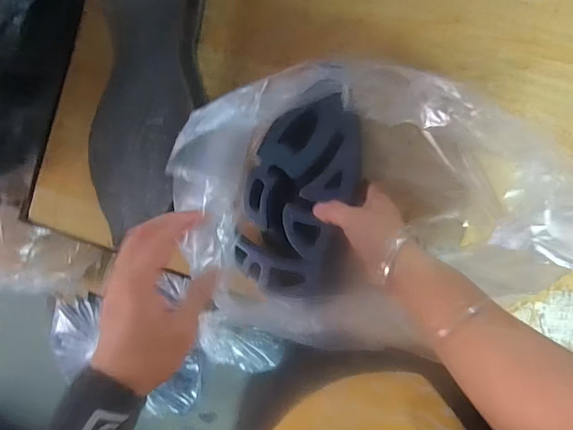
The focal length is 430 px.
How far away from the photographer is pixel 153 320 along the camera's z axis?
0.264 metres

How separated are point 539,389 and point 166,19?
0.458 meters

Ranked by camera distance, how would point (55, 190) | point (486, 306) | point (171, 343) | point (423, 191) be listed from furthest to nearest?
1. point (55, 190)
2. point (423, 191)
3. point (486, 306)
4. point (171, 343)

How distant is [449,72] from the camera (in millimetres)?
486

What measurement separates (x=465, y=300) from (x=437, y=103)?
0.165m

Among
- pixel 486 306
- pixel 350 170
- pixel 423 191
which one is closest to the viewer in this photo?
pixel 486 306

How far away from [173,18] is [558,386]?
459 millimetres

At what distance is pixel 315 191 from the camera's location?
43.5 centimetres

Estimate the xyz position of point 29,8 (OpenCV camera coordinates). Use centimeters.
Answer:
(-28.7, -22.9, 48.5)

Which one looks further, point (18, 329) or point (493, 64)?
point (18, 329)

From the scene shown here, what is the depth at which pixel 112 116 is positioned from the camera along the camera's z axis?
448mm

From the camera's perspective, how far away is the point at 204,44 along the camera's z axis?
0.492 metres

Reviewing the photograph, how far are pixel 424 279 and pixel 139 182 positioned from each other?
0.978 ft

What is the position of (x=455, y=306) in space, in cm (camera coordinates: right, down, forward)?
(11.9, 6.6, 30.6)

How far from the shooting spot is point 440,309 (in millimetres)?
310

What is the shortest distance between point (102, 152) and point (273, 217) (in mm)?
191

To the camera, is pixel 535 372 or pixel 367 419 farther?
pixel 367 419

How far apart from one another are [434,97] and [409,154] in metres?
0.104

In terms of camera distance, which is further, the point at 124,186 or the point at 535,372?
the point at 124,186

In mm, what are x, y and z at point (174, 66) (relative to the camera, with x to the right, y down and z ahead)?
(-117, -153, 454)

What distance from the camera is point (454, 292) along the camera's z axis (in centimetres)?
30.8

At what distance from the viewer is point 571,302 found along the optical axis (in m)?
0.466

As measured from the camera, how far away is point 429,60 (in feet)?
1.600
